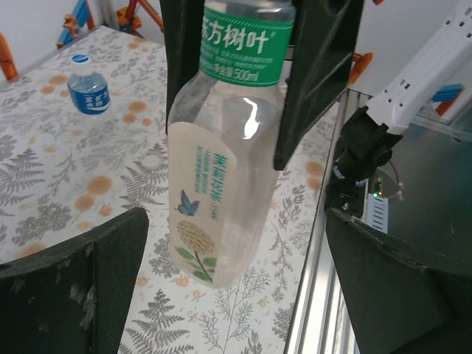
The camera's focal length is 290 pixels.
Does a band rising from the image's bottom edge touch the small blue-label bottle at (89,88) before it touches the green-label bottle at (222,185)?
No
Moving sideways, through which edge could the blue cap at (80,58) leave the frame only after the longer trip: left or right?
Right
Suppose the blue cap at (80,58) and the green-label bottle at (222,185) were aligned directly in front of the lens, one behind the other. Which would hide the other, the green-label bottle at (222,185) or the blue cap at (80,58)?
The green-label bottle
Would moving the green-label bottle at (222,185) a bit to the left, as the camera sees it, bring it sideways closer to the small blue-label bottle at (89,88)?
Yes
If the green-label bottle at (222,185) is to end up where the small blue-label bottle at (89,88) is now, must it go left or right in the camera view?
Left
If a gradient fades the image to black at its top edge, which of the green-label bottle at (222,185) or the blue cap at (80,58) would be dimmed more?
The blue cap
